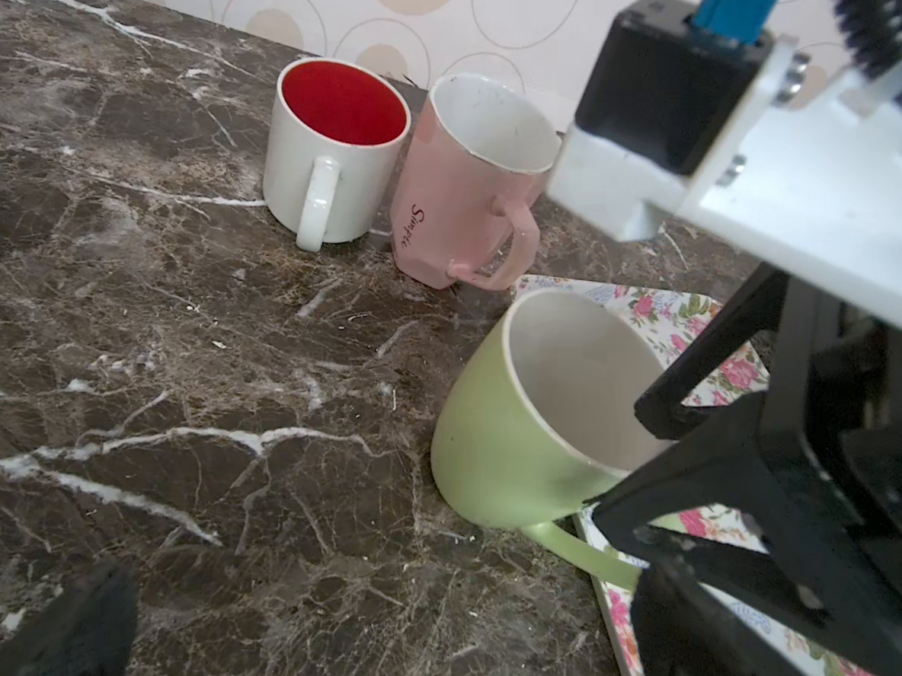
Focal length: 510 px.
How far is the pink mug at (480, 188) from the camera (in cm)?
28.9
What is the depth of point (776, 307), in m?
0.16
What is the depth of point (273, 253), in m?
0.33
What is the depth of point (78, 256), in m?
0.29
